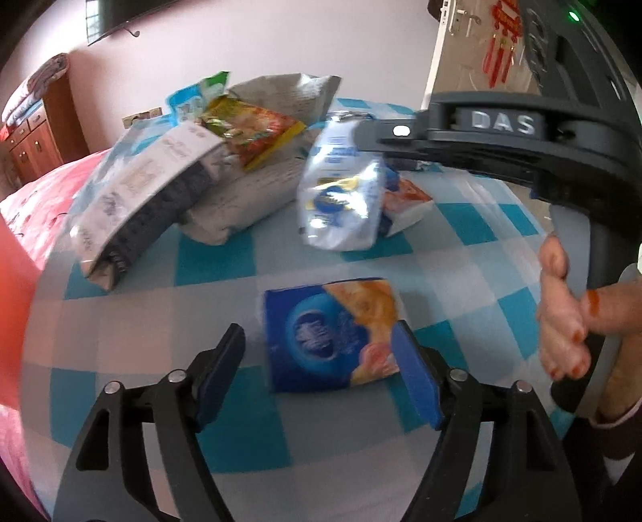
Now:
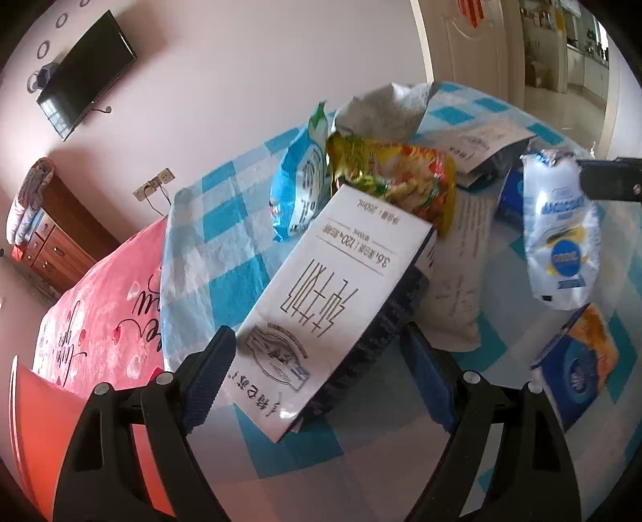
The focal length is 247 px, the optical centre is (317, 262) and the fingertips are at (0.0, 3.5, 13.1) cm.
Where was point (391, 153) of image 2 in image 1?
[247, 111]
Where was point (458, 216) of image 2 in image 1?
[276, 165]
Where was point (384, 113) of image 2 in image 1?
[283, 93]
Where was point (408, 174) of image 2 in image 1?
[251, 127]
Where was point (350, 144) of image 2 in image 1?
[228, 103]
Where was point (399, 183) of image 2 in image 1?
[234, 128]
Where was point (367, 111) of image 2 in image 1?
[266, 88]
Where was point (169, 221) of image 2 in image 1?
[121, 138]
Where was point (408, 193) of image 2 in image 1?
[235, 134]
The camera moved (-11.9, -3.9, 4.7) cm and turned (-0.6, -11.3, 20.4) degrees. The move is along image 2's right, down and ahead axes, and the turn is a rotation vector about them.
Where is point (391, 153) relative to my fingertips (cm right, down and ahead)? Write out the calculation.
Same point in image 1: (247, 111)
Lens distortion: too large to triangulate
Depth ≈ 15.1 cm
Right of the camera ≈ 5.1 cm
Down from the camera ≈ -7.4 cm
From the fingertips = (right, down, depth) - fingertips = (5.1, -7.4, 15.1) - (0.0, 3.5, 13.1) = (5.1, -10.9, 2.0) cm
Between the fingers? no
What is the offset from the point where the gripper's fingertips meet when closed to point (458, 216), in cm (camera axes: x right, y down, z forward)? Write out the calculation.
Same point in image 1: (276, 165)
Lens distortion: too large to triangulate
Depth ≈ 14.6 cm
Right of the camera ≈ 9.6 cm
Down from the camera ≈ -3.1 cm
From the fingertips = (right, down, depth) - fingertips = (9.6, -3.1, 14.6) - (0.0, 3.5, 13.1) = (9.6, -6.6, 1.5) cm
Between the fingers? no
